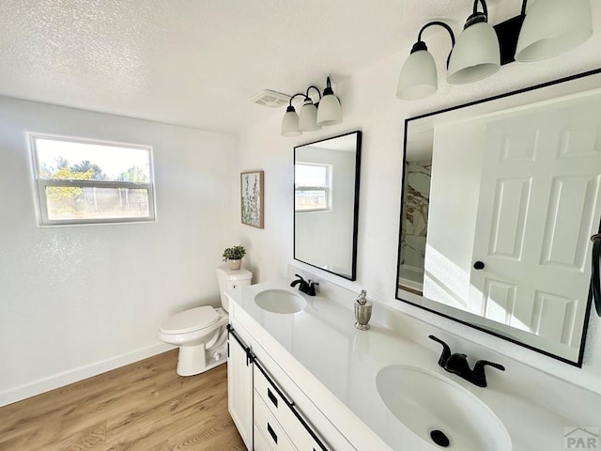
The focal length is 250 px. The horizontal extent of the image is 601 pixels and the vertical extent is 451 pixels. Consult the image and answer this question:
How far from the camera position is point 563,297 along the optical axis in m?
0.74

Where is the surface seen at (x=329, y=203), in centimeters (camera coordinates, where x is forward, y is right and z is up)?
(153, 18, 14)

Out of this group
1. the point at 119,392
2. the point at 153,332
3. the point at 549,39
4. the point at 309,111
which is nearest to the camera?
the point at 549,39

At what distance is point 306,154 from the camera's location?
1649mm

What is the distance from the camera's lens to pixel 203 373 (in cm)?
217

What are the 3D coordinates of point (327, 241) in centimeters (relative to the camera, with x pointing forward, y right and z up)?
(156, 17, -10)

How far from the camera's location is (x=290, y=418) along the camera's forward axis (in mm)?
1014

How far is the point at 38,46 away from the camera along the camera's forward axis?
1074mm

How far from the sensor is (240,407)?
1500 mm

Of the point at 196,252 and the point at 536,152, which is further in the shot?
the point at 196,252

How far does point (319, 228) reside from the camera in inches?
63.6

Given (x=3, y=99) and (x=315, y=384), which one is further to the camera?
(x=3, y=99)

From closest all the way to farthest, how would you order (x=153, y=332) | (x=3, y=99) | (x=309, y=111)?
1. (x=309, y=111)
2. (x=3, y=99)
3. (x=153, y=332)

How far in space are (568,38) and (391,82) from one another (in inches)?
24.1

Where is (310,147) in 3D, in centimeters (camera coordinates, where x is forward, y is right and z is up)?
(161, 6, 51)

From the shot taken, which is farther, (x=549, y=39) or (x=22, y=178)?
(x=22, y=178)

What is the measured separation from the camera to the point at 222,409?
181 cm

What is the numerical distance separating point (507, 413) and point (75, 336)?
278cm

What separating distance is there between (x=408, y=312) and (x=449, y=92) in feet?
3.07

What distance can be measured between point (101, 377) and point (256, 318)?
6.09 ft

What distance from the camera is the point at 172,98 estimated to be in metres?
1.64

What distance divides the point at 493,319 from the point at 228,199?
93.6 inches

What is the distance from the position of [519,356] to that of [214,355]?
2226mm
